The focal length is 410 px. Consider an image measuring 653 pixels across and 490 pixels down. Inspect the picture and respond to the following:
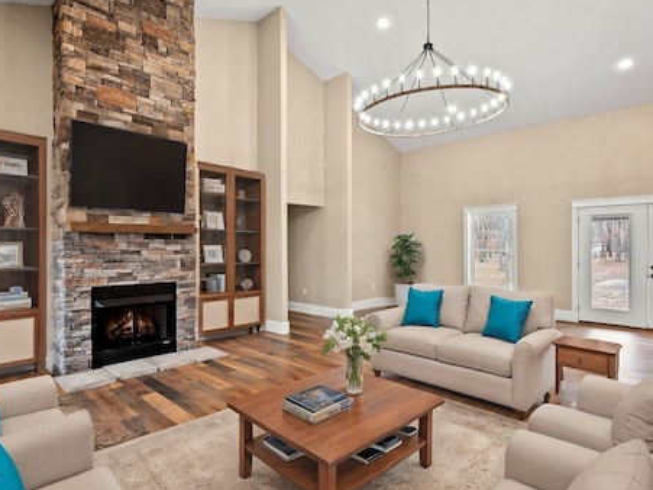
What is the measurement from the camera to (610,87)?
21.1ft

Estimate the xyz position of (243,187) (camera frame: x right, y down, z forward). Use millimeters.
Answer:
(-1264, -865, 6152)

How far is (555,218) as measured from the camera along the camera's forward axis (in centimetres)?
757

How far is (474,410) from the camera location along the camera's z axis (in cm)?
342

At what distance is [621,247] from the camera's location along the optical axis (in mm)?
6981

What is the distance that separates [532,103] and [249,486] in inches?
280

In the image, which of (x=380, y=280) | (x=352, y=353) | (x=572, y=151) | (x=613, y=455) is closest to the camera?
(x=613, y=455)

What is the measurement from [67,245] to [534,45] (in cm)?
633

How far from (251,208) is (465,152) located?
15.6ft

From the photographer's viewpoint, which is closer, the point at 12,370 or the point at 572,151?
the point at 12,370

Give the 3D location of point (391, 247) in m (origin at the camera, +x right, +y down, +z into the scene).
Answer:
(1.42, 0.05, 9.34)

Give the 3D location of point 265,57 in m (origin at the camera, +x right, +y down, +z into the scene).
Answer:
(-0.94, -2.84, 6.20)

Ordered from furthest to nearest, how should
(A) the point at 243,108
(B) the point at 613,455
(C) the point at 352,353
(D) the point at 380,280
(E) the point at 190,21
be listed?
1. (D) the point at 380,280
2. (A) the point at 243,108
3. (E) the point at 190,21
4. (C) the point at 352,353
5. (B) the point at 613,455

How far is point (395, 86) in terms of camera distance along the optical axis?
7088mm

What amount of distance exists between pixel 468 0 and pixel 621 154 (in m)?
3.66

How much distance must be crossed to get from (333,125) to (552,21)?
3.55m

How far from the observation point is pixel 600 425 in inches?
84.4

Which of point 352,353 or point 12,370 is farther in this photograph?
point 12,370

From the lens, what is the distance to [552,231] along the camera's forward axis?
759 cm

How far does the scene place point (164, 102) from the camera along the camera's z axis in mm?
4779

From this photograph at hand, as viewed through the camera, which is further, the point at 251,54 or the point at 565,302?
the point at 565,302

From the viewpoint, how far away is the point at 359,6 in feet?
18.8

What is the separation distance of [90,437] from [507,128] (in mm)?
8164
